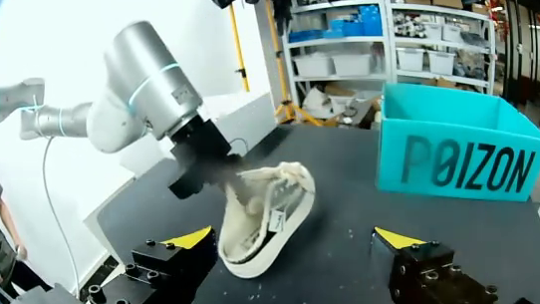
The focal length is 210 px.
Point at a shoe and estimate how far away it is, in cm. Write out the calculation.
Location: (284, 213)
Edges: (225, 188), (290, 236)
Size in pixels = √((290 - 225)² + (236 - 188)²) = 81 px
Real size ≈ 12.8 cm
Distance from the camera = focal length · real size / size in pixels = 210 · 12.8 / 81 = 33.2 cm
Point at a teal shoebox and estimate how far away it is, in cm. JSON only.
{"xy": [451, 142], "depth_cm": 28.9}
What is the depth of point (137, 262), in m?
0.060
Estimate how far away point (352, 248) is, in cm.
30.4
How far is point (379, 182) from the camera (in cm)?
40.0
